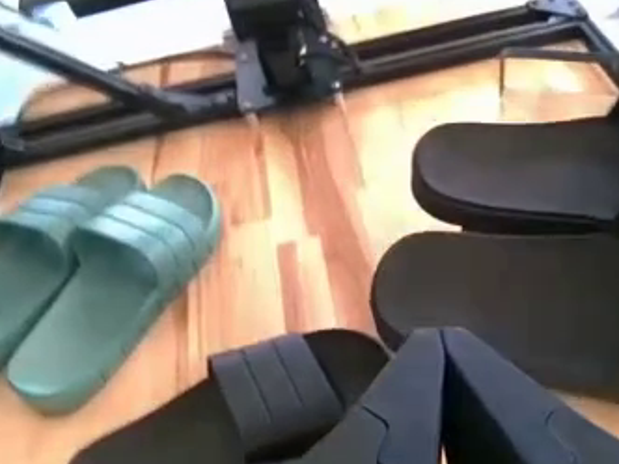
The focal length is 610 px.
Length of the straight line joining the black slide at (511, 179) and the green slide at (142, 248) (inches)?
13.6in

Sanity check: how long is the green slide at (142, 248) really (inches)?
10.5in

